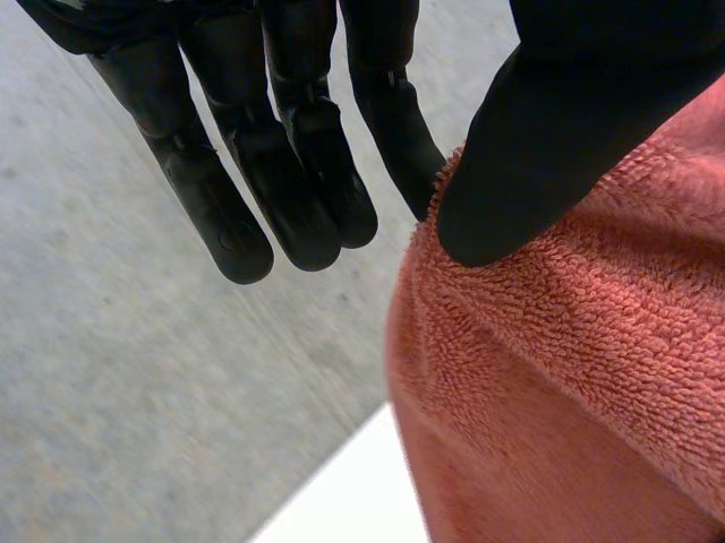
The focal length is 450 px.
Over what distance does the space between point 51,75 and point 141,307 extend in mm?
291

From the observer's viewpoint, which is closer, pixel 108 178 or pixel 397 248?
pixel 108 178

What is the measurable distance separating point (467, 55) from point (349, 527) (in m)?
0.780

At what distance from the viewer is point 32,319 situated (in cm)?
46.3

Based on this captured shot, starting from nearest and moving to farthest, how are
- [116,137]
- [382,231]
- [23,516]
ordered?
[23,516]
[116,137]
[382,231]

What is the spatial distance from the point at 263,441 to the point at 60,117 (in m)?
0.450

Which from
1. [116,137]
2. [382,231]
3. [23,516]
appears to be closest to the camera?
[23,516]

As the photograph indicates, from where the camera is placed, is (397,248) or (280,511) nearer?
(280,511)

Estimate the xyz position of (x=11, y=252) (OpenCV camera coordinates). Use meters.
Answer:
(-0.372, -0.024, 0.466)

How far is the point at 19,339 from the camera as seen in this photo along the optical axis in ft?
1.494

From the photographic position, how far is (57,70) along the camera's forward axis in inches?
20.33

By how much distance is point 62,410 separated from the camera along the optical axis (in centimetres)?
46.0

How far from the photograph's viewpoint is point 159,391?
0.501 m

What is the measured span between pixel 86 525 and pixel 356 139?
582 millimetres

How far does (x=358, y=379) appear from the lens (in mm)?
608

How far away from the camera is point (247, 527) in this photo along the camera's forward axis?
0.514 meters

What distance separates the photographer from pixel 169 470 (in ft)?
1.613

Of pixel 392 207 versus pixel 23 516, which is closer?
pixel 23 516

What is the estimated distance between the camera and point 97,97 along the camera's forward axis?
530 mm

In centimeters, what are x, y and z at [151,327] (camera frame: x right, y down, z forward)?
(-24.4, 6.0, 51.0)

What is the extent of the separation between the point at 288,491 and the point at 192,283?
0.920 feet

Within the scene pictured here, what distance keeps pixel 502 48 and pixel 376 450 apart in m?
0.772

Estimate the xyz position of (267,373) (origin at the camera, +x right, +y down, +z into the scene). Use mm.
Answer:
(-120, 124, 557)
